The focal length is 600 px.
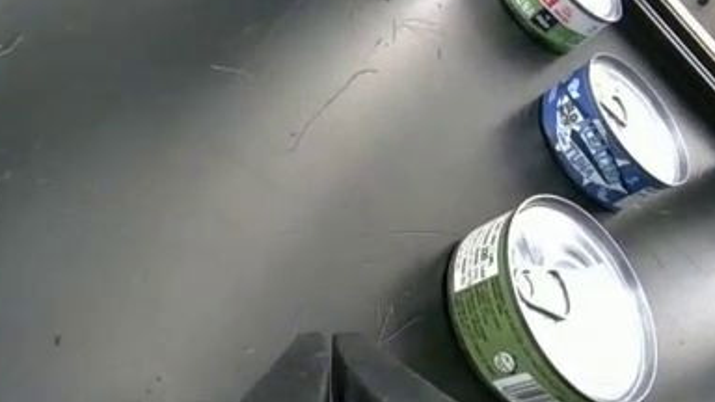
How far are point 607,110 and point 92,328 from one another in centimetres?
28.9

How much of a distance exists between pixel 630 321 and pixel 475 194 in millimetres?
82

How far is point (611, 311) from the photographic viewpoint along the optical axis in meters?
0.251

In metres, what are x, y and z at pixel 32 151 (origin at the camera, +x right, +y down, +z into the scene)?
(-0.091, -0.014, 0.160)

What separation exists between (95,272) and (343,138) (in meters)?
0.120

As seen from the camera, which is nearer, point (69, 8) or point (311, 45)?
point (69, 8)

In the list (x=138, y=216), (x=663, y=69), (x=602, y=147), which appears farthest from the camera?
(x=663, y=69)

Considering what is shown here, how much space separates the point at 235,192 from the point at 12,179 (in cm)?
7.0

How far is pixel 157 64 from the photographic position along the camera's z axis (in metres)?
0.203

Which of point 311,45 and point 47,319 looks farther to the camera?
point 311,45

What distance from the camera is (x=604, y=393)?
224 millimetres

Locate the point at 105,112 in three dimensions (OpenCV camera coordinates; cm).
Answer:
(-7.9, -2.8, 18.1)

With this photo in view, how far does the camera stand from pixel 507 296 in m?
0.217

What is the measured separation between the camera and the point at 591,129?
337 millimetres

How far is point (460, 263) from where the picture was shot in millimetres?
242

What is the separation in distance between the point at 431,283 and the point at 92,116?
0.138 m

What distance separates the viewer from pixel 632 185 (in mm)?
339

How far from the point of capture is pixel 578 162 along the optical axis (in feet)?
1.125

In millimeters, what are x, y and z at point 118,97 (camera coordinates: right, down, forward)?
(-77, -33, 187)

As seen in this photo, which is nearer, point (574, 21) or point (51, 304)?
point (51, 304)

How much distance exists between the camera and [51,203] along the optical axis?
0.513ft

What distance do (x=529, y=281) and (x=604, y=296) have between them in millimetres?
45

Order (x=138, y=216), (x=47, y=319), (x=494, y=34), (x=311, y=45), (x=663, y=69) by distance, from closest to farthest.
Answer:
(x=47, y=319) → (x=138, y=216) → (x=311, y=45) → (x=494, y=34) → (x=663, y=69)
